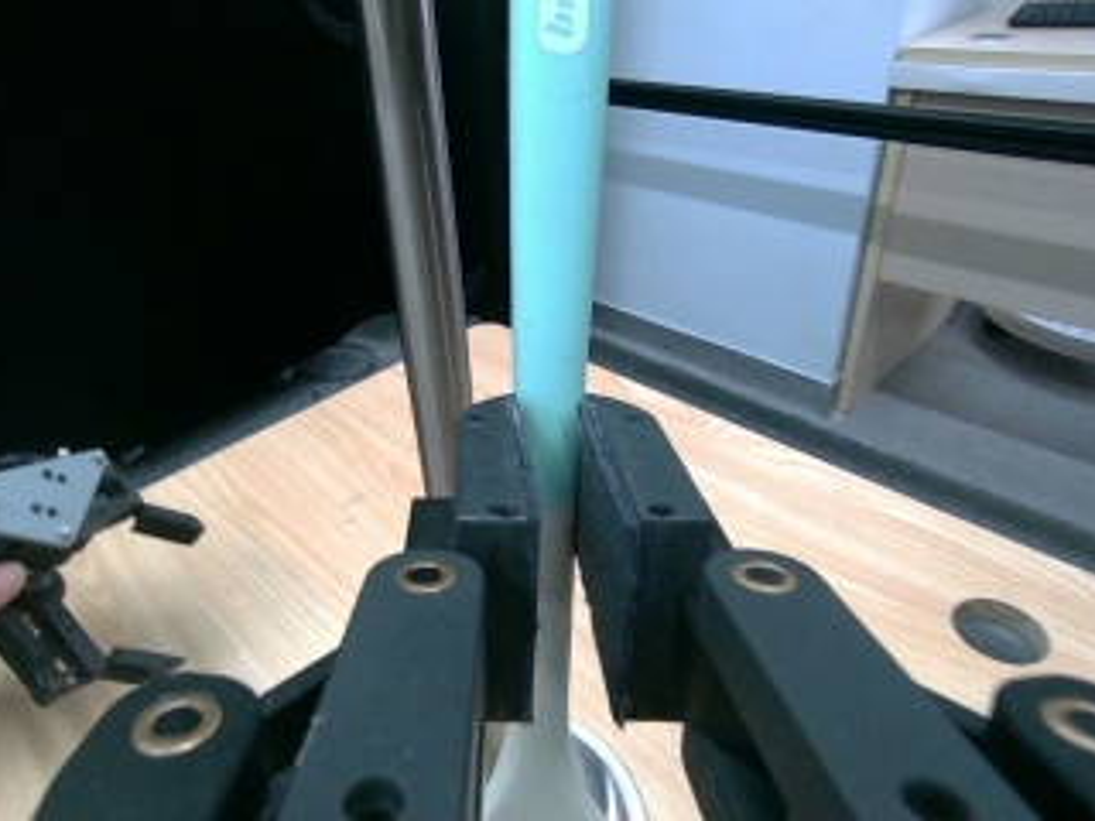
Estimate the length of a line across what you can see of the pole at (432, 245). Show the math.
Real size ≈ 1.6 cm
Endpoints: (396, 250), (457, 243)
Size in pixels = √((457 - 396)² + (250 - 243)²) = 61 px
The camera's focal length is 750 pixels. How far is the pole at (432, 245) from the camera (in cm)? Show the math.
Distance from the camera = focal length · real size / size in pixels = 750 · 1.6 / 61 = 19.7 cm
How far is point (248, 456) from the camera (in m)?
0.660
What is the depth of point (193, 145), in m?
1.411
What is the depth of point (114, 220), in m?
1.358
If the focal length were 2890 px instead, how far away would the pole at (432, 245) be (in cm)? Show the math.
Distance from the camera = focal length · real size / size in pixels = 2890 · 1.6 / 61 = 75.8 cm
